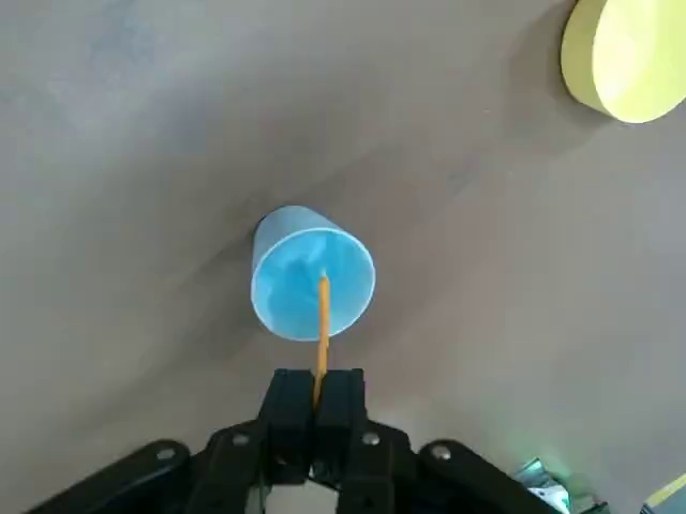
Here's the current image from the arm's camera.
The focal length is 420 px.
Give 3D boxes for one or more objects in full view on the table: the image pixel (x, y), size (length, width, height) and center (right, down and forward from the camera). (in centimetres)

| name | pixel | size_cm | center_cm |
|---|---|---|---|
| light blue cup | [294, 245] | [7.4, 7.1, 7.9] | [-2.8, 0.3, 28.7] |

